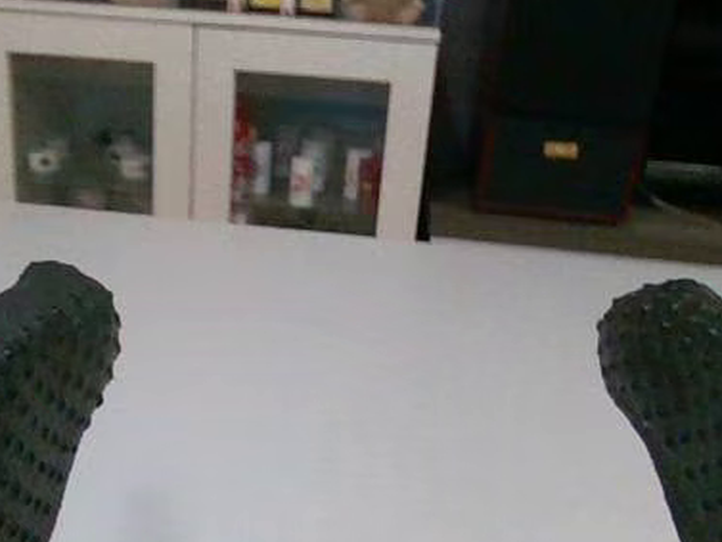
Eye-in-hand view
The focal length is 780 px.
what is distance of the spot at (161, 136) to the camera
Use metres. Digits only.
1.147
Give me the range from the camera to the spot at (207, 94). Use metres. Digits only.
1.126
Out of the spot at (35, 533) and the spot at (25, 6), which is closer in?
spot at (35, 533)
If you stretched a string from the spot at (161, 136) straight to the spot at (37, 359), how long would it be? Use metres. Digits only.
1.121
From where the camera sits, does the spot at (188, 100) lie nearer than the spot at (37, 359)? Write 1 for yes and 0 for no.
0
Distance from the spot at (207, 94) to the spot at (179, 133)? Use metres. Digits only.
0.074
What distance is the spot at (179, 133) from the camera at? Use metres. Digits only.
1.146
